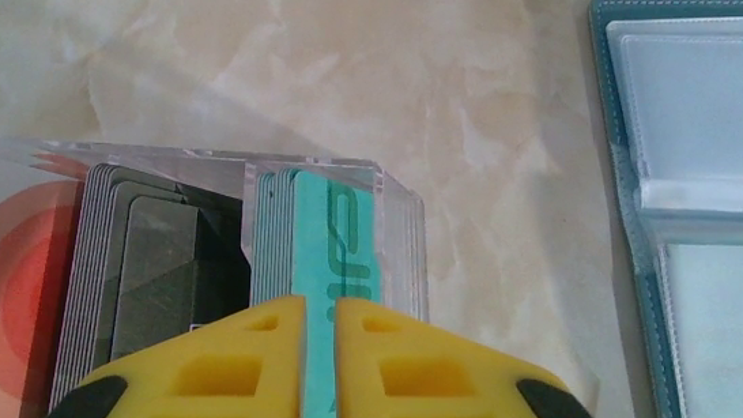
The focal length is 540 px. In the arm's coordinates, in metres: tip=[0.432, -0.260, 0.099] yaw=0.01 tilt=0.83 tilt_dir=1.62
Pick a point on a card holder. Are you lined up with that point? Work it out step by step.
Card holder: pixel (677, 57)
Going straight down, the gripper lands at: (330, 332)
Gap right in the picture ≈ 0.123 m
Gap up in the picture ≈ 0.090 m
Picture right, in the arm's axes = (cos(yaw), sin(yaw)) = (cos(0.01), sin(0.01)) = (1.000, 0.010)
Picture up, in the arm's axes = (-sin(yaw), cos(yaw)) = (-0.010, 1.000)
Move = gap right * picture right + gap up * picture up = 0.123 * (1.000, 0.010) + 0.090 * (-0.010, 1.000) = (0.122, 0.091) m
New position = tip + move = (0.432, -0.260) + (0.122, 0.091) = (0.554, -0.169) m
Distance to move = sqrt(0.122^2 + 0.091^2) = 0.152 m
Lined up (within 0.02 m)? 0.152 >= 0.02, so no
